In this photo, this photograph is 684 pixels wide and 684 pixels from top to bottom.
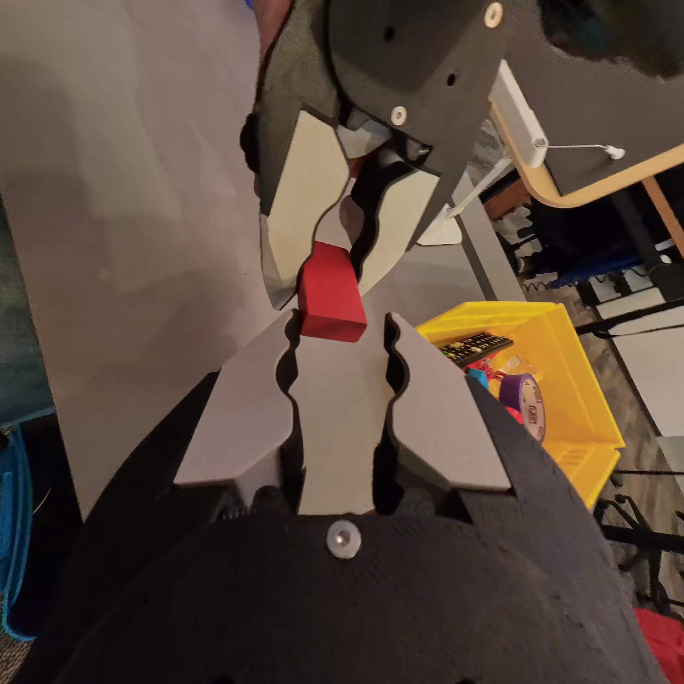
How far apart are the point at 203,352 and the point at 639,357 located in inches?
191.53

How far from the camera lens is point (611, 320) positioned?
1.600 m

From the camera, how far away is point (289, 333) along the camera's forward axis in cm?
11.6

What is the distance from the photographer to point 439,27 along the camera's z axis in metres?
0.098

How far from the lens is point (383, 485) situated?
10.57 inches

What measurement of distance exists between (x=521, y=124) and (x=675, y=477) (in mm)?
5328

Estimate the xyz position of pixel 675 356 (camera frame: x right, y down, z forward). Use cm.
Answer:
(372.9, 15.7, 321.1)

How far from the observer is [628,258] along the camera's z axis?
1.715 meters

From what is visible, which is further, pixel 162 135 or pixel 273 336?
pixel 162 135

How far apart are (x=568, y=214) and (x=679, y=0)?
7.371ft

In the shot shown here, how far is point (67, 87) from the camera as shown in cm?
22.0

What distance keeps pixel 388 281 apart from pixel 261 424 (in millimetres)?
327

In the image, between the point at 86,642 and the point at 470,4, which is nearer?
the point at 86,642

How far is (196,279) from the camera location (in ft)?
0.760

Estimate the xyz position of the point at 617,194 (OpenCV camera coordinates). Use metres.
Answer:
(1.207, -0.646, 1.255)

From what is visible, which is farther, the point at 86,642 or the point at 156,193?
the point at 156,193

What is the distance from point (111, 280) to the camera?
0.650ft
